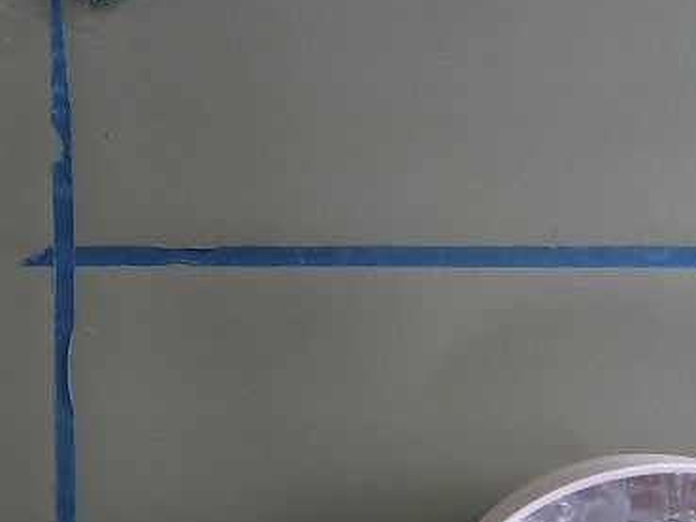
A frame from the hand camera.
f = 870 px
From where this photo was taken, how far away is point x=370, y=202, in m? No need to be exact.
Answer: Somewhere near 0.41 m.
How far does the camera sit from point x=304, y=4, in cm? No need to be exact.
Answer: Approximately 40 cm.
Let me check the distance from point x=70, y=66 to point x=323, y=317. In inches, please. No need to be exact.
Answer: Best guess: 7 in.
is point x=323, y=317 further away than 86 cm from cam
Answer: no
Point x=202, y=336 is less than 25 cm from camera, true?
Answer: no
